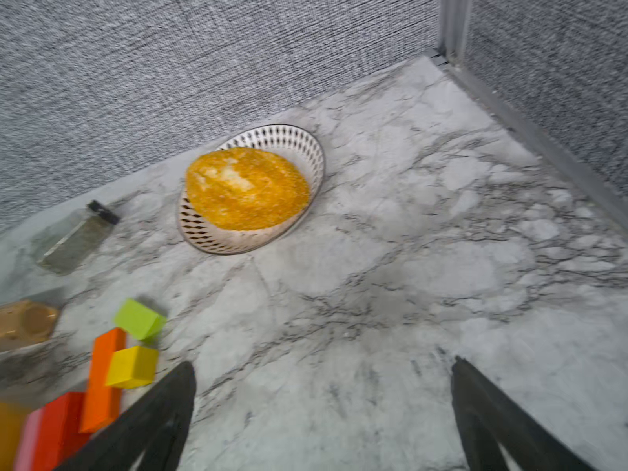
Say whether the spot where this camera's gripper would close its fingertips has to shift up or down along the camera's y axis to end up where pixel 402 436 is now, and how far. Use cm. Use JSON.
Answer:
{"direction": "down", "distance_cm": 9.6}

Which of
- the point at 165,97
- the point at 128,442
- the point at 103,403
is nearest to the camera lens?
the point at 128,442

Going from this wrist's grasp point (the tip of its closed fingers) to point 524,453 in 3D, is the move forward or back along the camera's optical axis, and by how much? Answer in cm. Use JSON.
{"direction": "back", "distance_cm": 3.3}

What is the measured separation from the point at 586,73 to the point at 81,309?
685 mm

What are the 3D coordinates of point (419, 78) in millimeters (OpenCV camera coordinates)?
(173, -238, 416)

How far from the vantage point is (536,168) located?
0.284 metres

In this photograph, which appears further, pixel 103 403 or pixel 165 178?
pixel 165 178

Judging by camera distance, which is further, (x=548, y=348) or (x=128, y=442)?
(x=548, y=348)

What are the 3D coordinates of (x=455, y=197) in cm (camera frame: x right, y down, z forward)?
(16.2, -4.1, 29.4)

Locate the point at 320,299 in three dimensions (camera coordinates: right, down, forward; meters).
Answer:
(0.007, 0.062, 0.280)

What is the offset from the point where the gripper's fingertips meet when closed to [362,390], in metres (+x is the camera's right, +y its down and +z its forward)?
(0.037, 0.075, 0.130)

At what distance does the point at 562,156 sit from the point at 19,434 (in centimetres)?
63.2

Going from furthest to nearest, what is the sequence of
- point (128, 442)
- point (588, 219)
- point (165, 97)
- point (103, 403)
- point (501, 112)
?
point (165, 97) > point (501, 112) > point (103, 403) > point (588, 219) > point (128, 442)

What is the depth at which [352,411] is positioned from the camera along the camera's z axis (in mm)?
221

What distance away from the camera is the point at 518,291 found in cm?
22.9

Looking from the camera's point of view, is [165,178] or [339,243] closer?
[339,243]

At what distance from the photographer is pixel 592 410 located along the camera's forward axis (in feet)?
0.587

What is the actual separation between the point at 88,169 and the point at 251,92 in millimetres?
347

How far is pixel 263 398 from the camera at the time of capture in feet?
0.812

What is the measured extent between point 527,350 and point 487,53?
0.421 m

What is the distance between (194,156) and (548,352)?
1.784 ft

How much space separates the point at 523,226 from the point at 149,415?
1.042ft

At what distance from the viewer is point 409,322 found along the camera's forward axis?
0.242m

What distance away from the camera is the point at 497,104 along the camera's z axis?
0.360 meters

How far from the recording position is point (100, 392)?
0.284 meters

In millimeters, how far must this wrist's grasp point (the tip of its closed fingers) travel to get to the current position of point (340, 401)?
157

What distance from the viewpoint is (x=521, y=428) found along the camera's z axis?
66 millimetres
